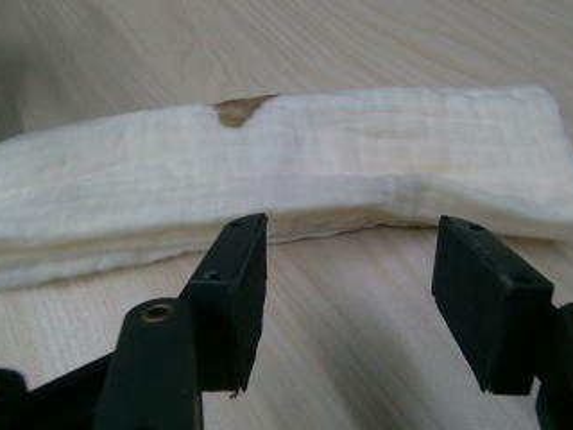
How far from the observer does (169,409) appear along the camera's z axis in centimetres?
4.8

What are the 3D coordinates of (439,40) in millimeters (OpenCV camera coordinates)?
(83, -94, 204)

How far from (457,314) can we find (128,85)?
0.197 meters

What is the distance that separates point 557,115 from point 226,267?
0.513ft

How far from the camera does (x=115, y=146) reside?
16.0 centimetres

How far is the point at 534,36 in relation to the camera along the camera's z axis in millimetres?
198

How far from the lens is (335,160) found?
0.464ft

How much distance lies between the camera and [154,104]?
199mm

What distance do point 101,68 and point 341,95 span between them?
140 mm

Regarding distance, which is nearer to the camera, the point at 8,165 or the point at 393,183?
the point at 393,183

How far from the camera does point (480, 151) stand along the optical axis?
0.463ft

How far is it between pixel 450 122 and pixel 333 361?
4.01 inches

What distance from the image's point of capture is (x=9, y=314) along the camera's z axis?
0.490 feet

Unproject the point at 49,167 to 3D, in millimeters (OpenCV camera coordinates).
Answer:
(-92, -19, 158)

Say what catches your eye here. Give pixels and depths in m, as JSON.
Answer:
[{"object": "cloth", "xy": [337, 162], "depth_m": 0.141}, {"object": "small brown stain", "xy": [240, 110], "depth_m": 0.162}]

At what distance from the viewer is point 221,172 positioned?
5.69 inches

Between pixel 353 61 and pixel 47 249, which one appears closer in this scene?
pixel 47 249
